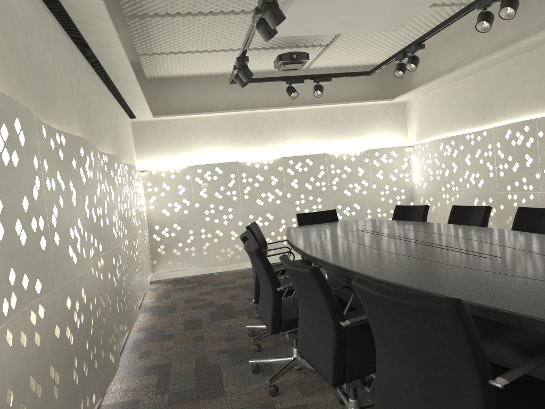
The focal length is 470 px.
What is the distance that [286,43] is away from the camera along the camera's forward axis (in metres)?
4.85

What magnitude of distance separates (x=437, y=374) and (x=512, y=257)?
99cm

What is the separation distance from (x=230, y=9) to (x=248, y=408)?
9.77 ft

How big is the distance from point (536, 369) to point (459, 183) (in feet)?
13.4

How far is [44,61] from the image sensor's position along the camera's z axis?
7.15 feet

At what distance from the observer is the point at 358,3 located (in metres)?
3.01

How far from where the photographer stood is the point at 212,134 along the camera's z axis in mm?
6122

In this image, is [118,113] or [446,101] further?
[446,101]

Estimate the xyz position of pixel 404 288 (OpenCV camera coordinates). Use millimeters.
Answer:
(476, 301, 1697)

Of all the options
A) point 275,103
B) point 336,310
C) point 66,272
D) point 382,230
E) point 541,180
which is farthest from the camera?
point 275,103

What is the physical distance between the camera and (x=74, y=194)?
2480 mm

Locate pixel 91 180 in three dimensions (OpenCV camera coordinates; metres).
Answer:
(-1.00, -0.13, 2.61)

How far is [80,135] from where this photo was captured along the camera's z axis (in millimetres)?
2772

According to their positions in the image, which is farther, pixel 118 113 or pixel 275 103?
pixel 275 103

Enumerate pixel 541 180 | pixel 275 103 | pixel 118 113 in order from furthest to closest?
pixel 275 103, pixel 118 113, pixel 541 180

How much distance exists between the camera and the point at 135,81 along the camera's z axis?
386 cm

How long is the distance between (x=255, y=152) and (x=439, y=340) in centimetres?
519

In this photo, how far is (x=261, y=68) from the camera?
229 inches

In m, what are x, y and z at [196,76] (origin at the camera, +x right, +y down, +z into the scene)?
(-0.97, -1.64, 6.07)

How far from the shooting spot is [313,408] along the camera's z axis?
2.22 metres

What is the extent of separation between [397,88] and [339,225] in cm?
325

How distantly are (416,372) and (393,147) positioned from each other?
17.7ft

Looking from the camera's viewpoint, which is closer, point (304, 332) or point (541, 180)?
point (304, 332)
